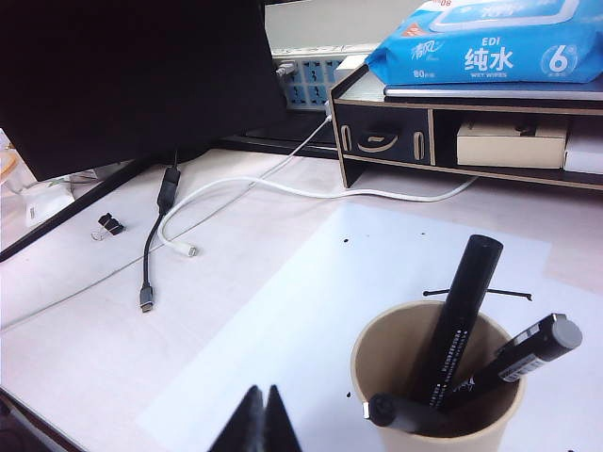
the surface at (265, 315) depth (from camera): 37.1 centimeters
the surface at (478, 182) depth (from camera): 46.7 centimeters
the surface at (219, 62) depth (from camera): 52.9 centimeters
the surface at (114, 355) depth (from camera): 37.0 centimeters
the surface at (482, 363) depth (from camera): 21.4 centimeters
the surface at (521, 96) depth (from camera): 35.4 centimeters
